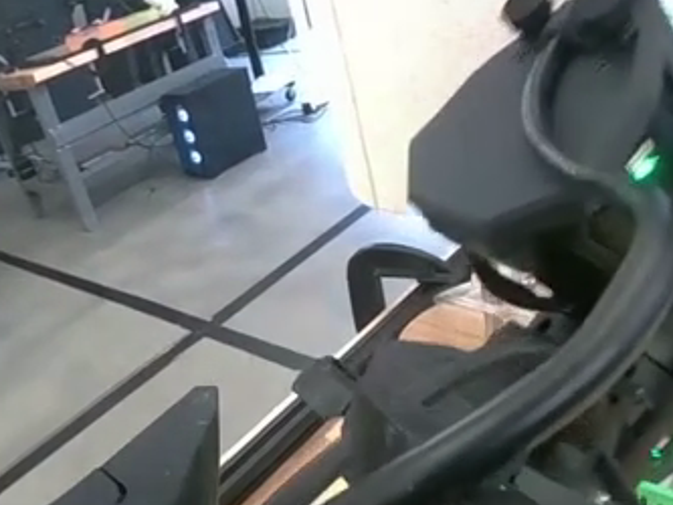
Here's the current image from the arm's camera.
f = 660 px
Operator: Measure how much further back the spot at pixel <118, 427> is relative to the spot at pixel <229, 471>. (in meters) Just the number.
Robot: 1.43
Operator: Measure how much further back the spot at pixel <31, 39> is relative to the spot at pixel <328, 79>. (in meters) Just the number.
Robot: 3.06
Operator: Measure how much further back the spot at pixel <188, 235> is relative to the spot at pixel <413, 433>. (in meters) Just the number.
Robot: 2.96
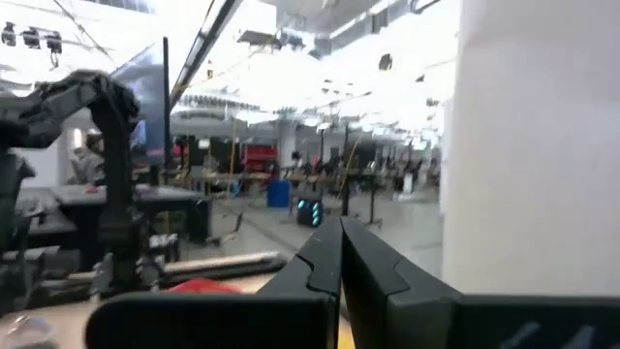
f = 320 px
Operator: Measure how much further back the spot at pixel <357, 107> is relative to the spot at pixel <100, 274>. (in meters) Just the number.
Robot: 4.55
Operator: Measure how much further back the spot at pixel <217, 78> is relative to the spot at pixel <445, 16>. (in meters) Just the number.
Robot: 1.52
